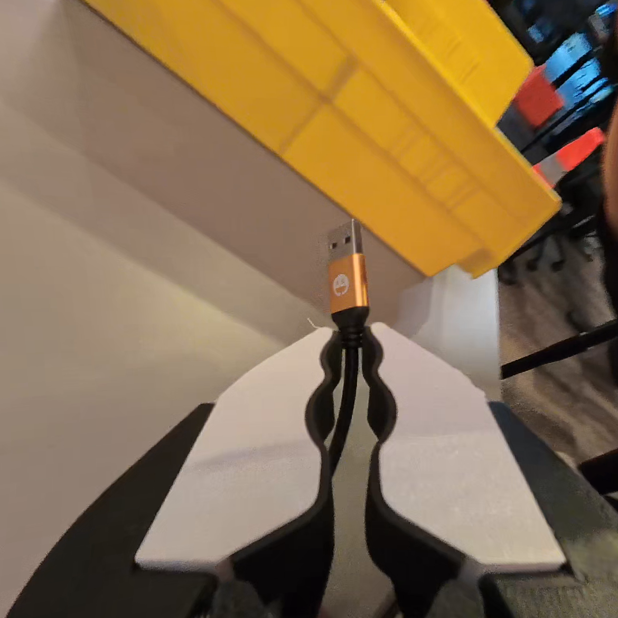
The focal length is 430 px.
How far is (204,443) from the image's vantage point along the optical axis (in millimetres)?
83

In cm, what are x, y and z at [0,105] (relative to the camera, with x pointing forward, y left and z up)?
(19.7, 12.1, 7.9)

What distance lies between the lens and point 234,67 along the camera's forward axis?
0.827 feet

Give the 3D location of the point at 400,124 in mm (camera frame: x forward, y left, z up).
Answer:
(243, -52, 98)

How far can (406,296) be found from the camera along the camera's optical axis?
29.5cm

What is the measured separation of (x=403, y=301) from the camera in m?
0.289

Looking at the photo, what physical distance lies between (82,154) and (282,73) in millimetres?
109

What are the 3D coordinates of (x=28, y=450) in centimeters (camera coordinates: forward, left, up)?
(13.8, 8.6, -4.5)

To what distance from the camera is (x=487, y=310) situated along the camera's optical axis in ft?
1.159

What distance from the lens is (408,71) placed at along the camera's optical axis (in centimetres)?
22.2

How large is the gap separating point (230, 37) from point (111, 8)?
6.3 cm

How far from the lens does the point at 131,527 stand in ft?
0.219

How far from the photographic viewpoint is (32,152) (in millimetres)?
193

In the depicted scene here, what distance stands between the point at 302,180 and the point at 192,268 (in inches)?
4.55

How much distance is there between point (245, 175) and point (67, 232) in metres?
0.107

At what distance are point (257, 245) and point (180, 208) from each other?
0.041 metres

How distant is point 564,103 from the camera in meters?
3.997

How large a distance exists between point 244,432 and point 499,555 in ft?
0.168
